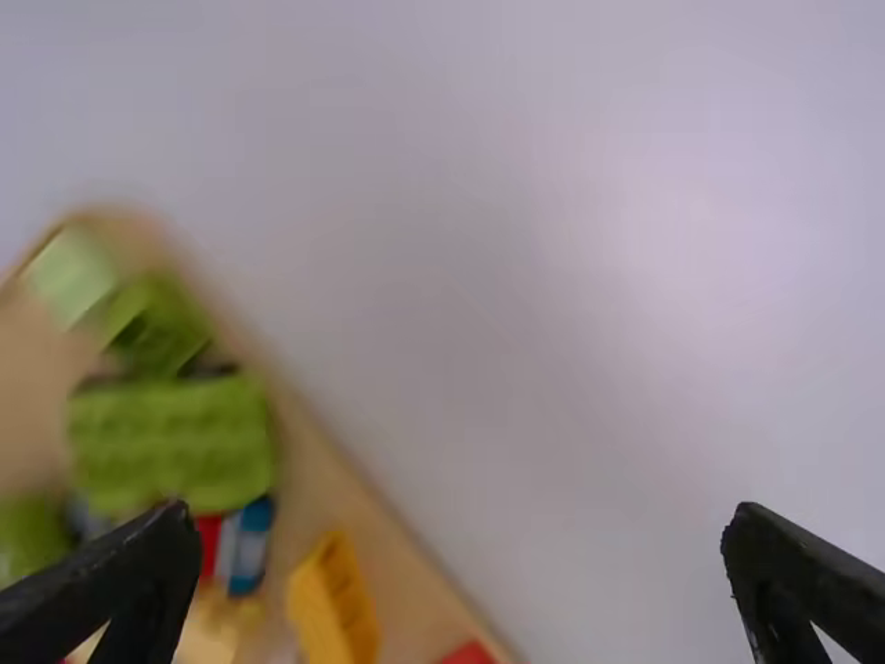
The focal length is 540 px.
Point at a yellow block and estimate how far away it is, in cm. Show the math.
Location: (332, 602)
Edge pixels: (291, 618), (368, 592)
Apparent size = √((368 - 291)² + (618 - 592)²) = 81 px
Real size ≈ 3.6 cm
Depth = focal length · real size / apparent size = 540 · 3.6 / 81 = 24.0 cm
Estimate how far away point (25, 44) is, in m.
0.241
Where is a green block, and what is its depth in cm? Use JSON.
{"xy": [173, 440], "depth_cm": 22.7}
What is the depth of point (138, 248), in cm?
24.7
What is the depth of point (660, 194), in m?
0.211
